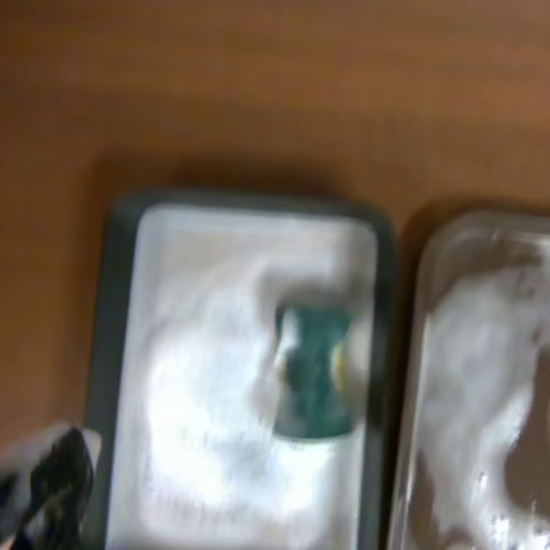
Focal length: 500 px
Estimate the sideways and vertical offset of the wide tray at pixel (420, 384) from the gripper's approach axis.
Right 6.0 cm, then down 15.1 cm.
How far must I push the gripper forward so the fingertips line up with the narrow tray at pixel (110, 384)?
20.0 cm.
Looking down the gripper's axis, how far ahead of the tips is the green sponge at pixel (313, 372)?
18.9 cm.
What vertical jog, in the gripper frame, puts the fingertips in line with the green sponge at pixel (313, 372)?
Down 12.4 cm.
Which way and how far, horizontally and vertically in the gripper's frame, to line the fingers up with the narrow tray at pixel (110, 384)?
Left 15.4 cm, then down 14.3 cm.
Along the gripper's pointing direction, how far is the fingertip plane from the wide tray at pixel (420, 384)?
21.1 cm.
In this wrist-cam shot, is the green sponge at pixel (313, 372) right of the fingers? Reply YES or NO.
NO.
